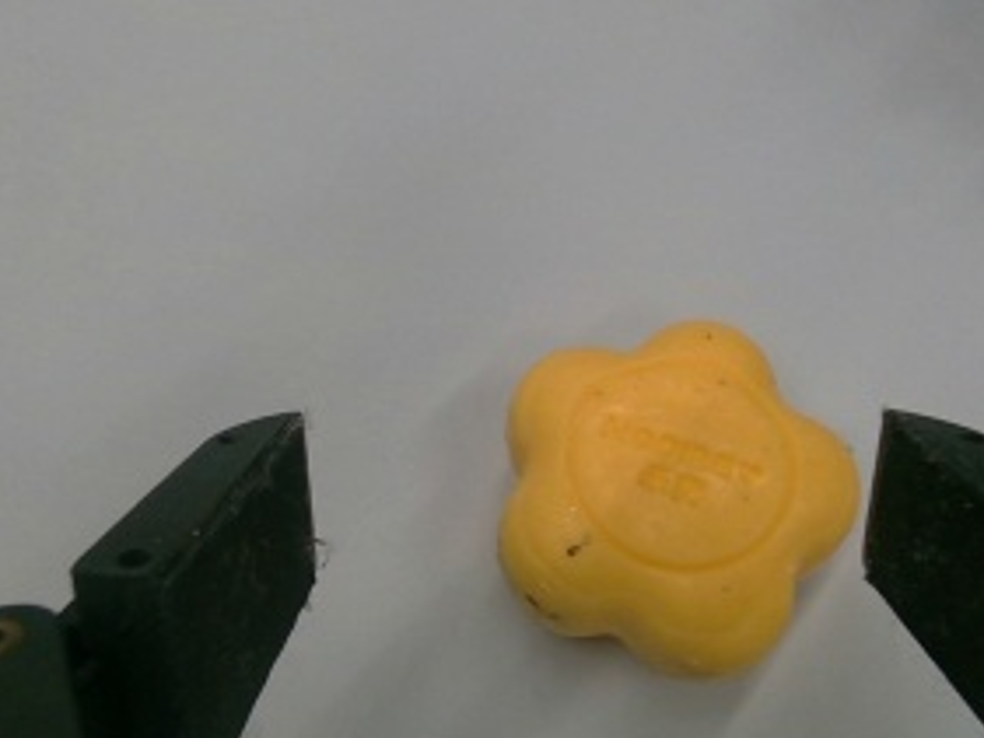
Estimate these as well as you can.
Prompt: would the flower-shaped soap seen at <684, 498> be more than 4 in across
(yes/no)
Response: No.

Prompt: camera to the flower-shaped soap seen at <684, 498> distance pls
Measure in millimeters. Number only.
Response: 126

